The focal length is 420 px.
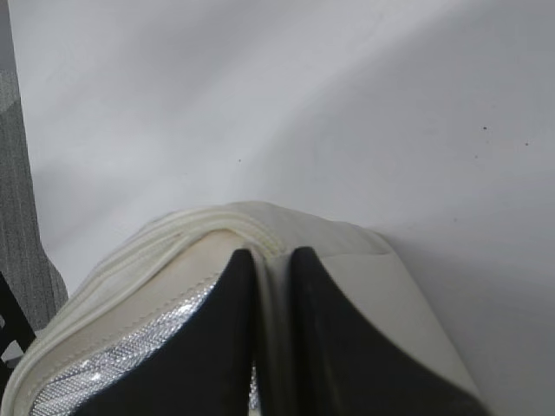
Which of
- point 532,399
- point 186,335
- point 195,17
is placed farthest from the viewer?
point 195,17

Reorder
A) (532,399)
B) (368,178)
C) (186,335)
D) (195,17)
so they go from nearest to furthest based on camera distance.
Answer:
(186,335), (532,399), (368,178), (195,17)

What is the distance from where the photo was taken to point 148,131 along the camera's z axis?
332 mm

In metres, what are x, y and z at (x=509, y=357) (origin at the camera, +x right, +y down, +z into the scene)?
(0.100, 0.072, 0.187)

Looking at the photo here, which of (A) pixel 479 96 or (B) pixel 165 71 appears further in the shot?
(B) pixel 165 71

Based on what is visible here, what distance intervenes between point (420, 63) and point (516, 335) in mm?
139

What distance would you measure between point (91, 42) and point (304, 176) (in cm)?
26.1

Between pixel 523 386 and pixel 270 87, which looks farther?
pixel 270 87

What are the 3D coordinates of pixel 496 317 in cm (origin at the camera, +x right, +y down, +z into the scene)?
(9.7, 5.6, 19.2)

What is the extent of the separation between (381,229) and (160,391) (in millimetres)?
179

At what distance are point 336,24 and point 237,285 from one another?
8.07 inches

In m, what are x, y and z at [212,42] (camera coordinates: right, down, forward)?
(-0.048, -0.107, 0.307)

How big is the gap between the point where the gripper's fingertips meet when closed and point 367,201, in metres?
0.122

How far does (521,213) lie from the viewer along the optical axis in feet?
0.630

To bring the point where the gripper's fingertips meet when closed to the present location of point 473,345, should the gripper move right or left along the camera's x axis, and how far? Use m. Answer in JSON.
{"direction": "right", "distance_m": 0.089}

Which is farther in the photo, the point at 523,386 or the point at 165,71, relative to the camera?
the point at 165,71

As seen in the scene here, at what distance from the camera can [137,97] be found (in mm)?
345

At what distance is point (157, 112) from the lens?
1.084 ft

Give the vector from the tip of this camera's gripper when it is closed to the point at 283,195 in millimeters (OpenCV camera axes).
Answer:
(3, -23, 138)

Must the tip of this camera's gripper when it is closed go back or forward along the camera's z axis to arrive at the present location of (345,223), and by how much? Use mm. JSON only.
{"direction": "forward", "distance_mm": 112}

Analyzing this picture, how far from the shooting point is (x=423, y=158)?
218mm

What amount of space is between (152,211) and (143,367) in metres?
0.260

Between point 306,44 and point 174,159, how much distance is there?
12.5 cm

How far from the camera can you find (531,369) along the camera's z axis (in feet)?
0.598

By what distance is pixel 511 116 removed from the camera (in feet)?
0.653

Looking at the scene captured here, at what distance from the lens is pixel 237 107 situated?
0.943 ft

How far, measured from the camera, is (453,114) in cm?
21.3
